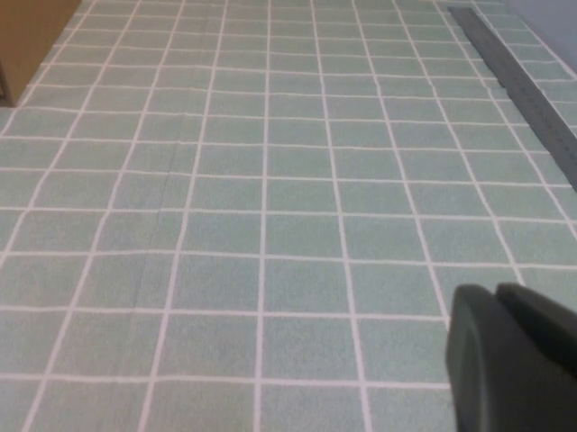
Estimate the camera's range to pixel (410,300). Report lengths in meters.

Pixel (410,300) is at a depth of 0.29 m.

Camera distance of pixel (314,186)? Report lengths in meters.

Relative to the camera, pixel (314,186) sits at a depth of 0.37 m.

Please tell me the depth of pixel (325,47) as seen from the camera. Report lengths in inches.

In camera coordinates, pixel (325,47) has a depth of 21 in.

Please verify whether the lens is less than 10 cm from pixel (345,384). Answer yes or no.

No

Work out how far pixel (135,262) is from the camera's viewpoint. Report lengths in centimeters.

Seen from the camera, pixel (135,262) lies at a depth of 31 cm.

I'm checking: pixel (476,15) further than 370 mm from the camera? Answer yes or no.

Yes

